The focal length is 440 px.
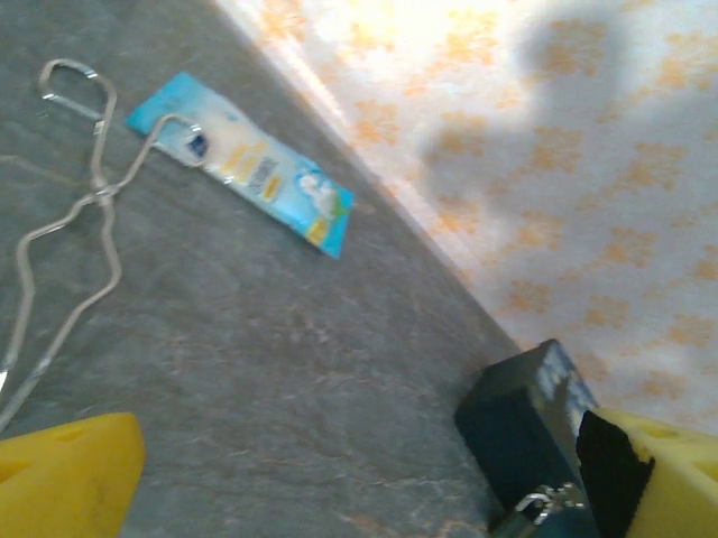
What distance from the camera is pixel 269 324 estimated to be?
0.292 m

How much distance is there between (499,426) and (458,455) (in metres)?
0.042

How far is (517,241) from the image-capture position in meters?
0.518

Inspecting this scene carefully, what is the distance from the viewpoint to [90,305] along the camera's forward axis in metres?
0.217

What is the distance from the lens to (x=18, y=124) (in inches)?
9.30

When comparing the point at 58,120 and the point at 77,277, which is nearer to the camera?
the point at 77,277

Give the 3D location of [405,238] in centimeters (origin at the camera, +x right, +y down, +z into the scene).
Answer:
(5.7, -3.5, 48.1)

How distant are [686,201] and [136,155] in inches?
19.86

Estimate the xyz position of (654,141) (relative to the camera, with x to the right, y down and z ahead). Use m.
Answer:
(0.291, -0.124, 0.423)

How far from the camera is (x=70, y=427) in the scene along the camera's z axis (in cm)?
8.4

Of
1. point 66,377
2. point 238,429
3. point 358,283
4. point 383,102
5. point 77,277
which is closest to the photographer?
point 66,377

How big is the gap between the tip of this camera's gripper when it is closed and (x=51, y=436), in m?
0.058

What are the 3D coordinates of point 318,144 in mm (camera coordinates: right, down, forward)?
(-36, -128, 447)

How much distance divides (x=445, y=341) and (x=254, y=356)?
0.226 meters

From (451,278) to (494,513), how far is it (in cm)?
24.4

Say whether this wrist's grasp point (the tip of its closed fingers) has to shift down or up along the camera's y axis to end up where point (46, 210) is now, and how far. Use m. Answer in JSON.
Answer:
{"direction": "up", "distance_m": 0.066}

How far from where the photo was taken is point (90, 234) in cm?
23.5

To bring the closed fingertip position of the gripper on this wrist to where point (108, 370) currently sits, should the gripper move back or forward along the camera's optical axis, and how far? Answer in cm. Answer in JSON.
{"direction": "forward", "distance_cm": 11.6}

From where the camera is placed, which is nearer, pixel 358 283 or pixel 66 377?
pixel 66 377

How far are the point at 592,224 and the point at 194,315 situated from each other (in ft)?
1.410

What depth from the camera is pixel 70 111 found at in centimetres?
26.2

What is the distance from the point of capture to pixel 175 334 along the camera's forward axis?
0.242m

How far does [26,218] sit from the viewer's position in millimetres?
217

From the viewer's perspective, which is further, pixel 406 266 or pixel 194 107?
pixel 406 266

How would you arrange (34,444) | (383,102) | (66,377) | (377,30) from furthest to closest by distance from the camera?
(383,102)
(377,30)
(66,377)
(34,444)

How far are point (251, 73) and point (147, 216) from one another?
227 mm

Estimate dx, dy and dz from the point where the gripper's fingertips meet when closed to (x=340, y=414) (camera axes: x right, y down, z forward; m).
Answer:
(-0.010, 0.063, 0.205)
